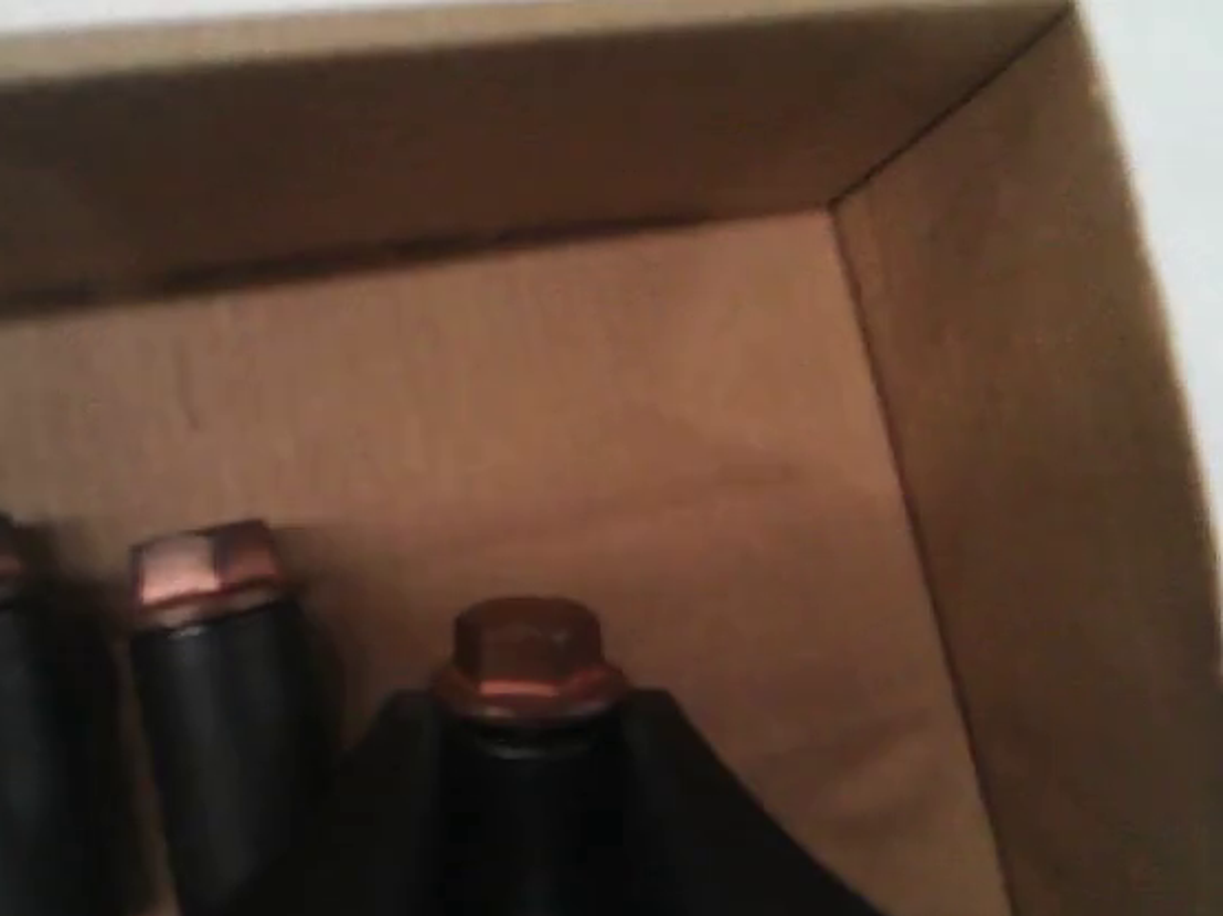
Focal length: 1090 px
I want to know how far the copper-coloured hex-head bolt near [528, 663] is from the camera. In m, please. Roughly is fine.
Roughly 0.10 m.
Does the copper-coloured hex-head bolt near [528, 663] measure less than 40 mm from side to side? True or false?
True.
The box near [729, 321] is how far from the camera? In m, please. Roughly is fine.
Looks like 0.14 m.
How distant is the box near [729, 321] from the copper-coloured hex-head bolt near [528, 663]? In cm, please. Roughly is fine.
It's about 6 cm.
